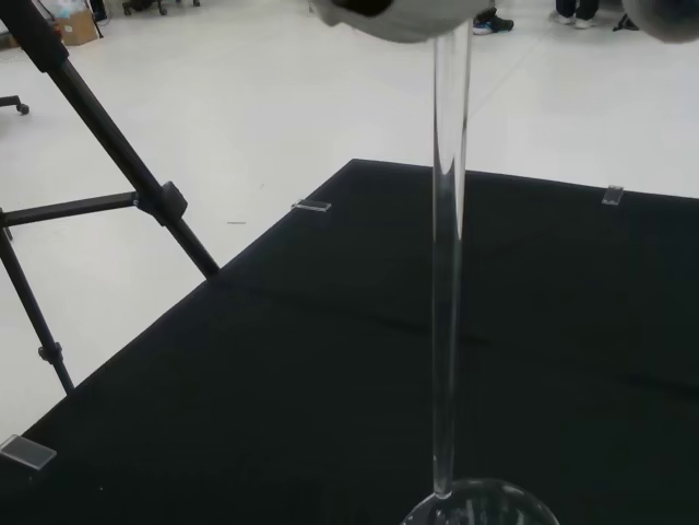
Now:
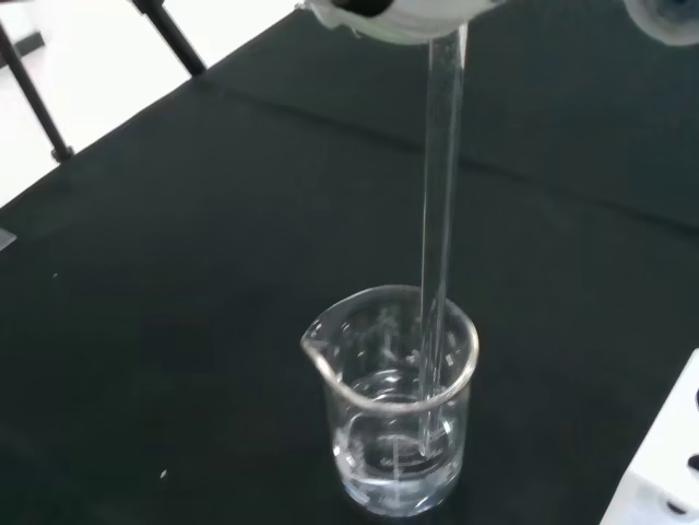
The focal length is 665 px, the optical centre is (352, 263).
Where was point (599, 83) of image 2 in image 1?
[580, 264]
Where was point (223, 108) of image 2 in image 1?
[241, 307]
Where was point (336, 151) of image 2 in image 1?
[356, 341]
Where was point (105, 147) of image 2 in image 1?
[132, 352]
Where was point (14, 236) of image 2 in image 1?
[54, 452]
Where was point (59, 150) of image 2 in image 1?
[47, 347]
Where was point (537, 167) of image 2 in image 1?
[545, 346]
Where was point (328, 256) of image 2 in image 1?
[368, 448]
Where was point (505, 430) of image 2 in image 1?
out of view
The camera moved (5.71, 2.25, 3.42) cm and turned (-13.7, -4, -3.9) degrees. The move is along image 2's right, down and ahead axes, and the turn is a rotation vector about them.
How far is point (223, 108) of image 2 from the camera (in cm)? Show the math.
In image 1: (241, 307)
Lens distortion: small
Corrected for the turn = (241, 307) rotated by (13.7, 4, 3.9) degrees = (290, 141)
Parallax in x = 290 - 223 = 67 px
Pixels from centre = 290 - 352 = -62 px
Depth = (focal length · move right - pixels from centre · move ahead) / parallax = (665 · 5.71 - (-62) · 3.42) / 67 = (3797.15 - (-212.04)) / 67 = 4009.19 / 67 = 59.8 cm
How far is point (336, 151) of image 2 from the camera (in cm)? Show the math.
In image 1: (356, 341)
Lens distortion: small
Corrected for the turn = (356, 341) rotated by (13.7, 4, 3.9) degrees = (403, 183)
Parallax in x = 403 - 336 = 67 px
Pixels from centre = 403 - 352 = 51 px
Depth = (focal length · move right - pixels from centre · move ahead) / parallax = (665 · 5.71 - 51 · 3.42) / 67 = (3797.15 - 174.42) / 67 = 3622.73 / 67 = 54.1 cm
